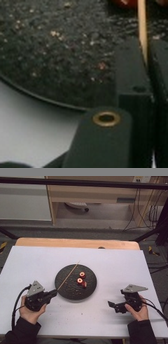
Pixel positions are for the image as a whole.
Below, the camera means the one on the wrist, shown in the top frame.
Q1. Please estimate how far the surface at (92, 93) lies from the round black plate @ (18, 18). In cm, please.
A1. 8.1 cm

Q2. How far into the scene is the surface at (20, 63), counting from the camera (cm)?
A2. 20.0 cm

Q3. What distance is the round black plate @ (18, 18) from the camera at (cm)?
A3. 22.9 cm

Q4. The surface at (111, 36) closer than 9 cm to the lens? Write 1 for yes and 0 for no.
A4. 0

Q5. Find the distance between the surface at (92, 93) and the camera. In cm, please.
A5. 19.1 cm

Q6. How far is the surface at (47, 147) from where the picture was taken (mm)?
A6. 190 mm

